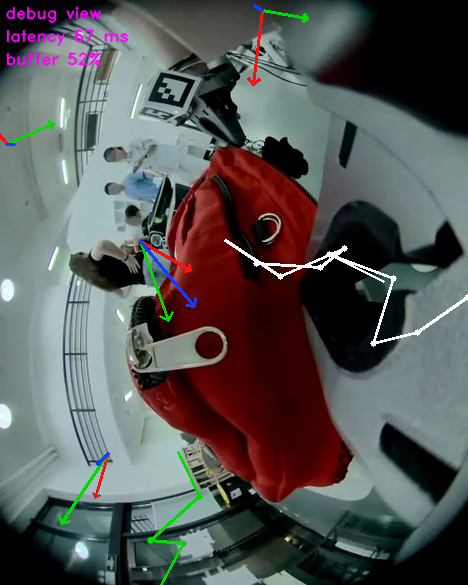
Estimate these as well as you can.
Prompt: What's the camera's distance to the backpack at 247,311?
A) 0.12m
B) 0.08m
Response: B)

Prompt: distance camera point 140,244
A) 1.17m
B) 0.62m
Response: A)

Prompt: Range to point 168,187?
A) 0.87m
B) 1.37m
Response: A)

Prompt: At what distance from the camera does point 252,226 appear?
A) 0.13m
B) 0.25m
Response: A)

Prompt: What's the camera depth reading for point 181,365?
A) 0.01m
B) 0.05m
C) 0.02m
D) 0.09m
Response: D)

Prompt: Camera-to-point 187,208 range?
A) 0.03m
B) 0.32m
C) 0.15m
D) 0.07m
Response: C)

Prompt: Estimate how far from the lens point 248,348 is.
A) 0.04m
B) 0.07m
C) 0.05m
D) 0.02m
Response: B)

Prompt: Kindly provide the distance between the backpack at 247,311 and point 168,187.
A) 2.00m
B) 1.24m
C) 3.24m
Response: B)

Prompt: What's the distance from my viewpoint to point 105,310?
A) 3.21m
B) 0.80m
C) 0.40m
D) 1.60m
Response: A)

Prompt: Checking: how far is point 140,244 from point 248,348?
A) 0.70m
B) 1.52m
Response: B)

